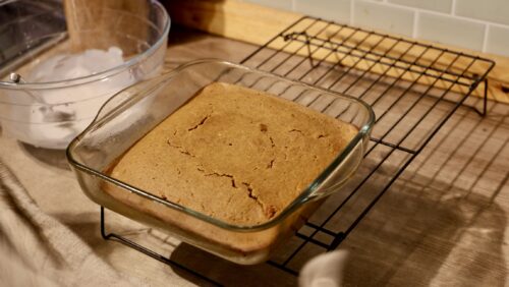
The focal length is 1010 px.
closest between the glass baking dish and the metal wire grid near 393,99:
the glass baking dish
depth order the baked cake vs the surface at 177,49 - farther:
the surface at 177,49
the surface at 439,152 range from camera:
102cm
sensor-to-surface at 429,177 distance:
98cm
depth reading for the surface at 437,53:
109cm
